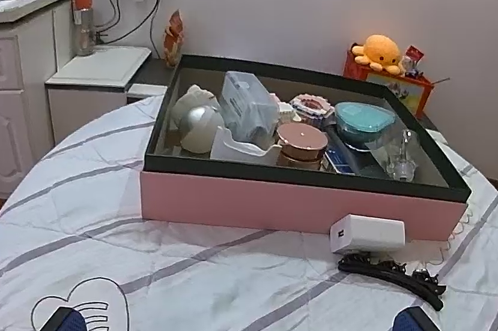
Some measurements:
(1) Relative to the photo, should the orange plush octopus be pushed down or up so it arrives at the white charger? Format: JSON
Solution: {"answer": "down"}
(2) would the teal container at (363, 121) travel farther from the camera or closer to it on its way to the orange plush octopus? Format: JSON
Solution: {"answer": "farther"}
(3) Along the camera's axes, how far is it from the black hair clip at (393, 277) to the white charger at (367, 233) in each of left/right, up/down and forward/back? Report lengths in cm. Positive means left and up and forward. Format: JSON
Solution: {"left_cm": 2.5, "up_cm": 3.6, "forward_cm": -0.5}
(4) Picture-wise, does getting the teal container at (363, 121) to the orange plush octopus require moving it down or up? Format: JSON
Solution: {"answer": "up"}
(5) Is the width of the white charger greater than 7 cm? Format: JSON
Solution: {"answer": false}
